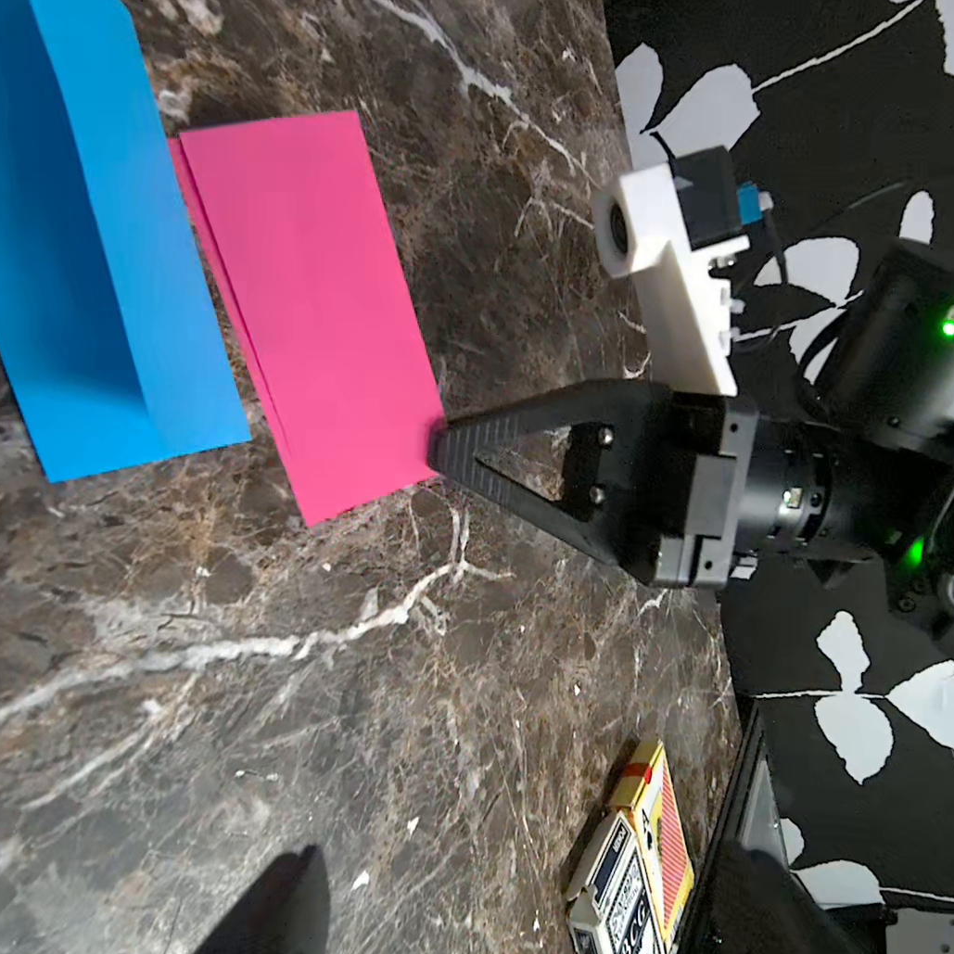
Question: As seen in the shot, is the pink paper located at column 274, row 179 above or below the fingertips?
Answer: The pink paper located at column 274, row 179 appears above the fingertips in the shot.

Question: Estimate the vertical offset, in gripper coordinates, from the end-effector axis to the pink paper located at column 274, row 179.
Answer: It's 90 mm up.

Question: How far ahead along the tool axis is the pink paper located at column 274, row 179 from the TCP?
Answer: Close to 161 mm.

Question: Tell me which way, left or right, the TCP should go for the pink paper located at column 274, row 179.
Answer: Should be left.

